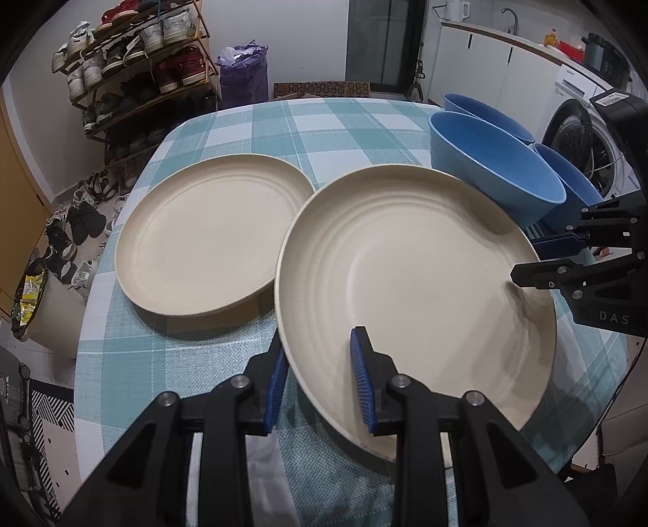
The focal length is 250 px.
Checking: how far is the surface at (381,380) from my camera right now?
7.9cm.

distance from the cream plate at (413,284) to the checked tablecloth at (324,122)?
~33.9cm

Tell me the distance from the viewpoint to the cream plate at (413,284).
15.5cm, roughly.

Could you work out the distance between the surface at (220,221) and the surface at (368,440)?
About 21.4cm, straight-line.

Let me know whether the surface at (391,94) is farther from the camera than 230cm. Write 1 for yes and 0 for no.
0

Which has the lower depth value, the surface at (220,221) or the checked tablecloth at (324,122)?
It's the surface at (220,221).

